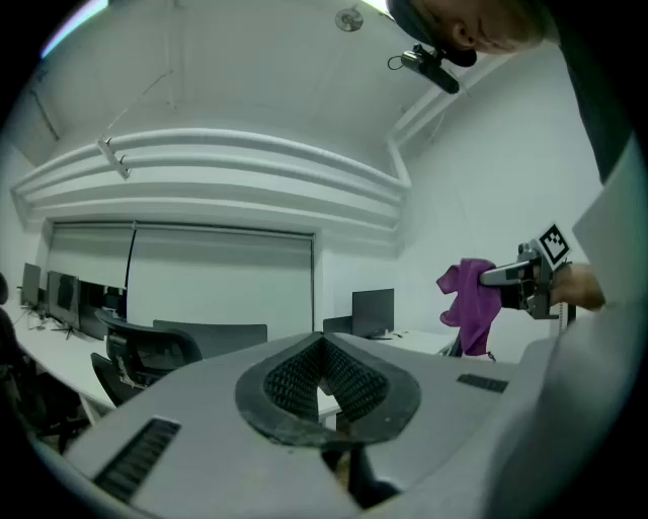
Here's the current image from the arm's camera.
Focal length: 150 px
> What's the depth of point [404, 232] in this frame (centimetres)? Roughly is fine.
Close to 168 centimetres.
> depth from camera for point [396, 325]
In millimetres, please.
Roughly 1631 millimetres.
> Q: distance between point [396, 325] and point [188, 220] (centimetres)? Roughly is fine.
235 centimetres or so.
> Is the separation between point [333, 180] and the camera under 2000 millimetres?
Yes.
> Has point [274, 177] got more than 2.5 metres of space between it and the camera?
No.
